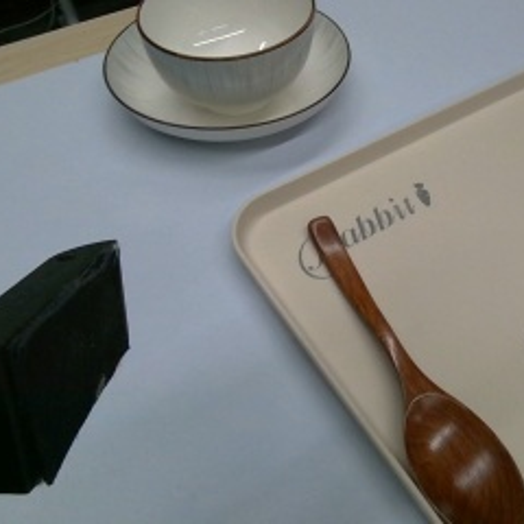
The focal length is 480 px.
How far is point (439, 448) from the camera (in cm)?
19.7
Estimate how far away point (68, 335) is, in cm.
7.6
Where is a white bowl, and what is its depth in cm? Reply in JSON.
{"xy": [263, 29], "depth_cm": 34.3}
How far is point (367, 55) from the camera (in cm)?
39.7
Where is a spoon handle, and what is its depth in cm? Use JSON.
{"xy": [418, 385], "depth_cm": 21.9}
